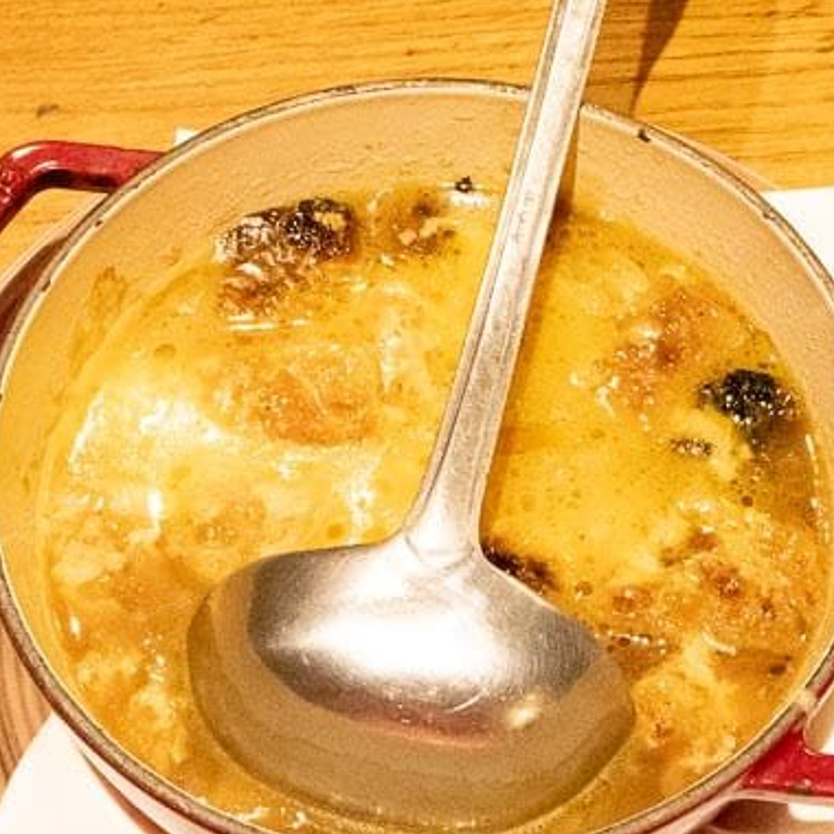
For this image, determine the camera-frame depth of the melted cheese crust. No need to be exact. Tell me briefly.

It's about 61 centimeters away.

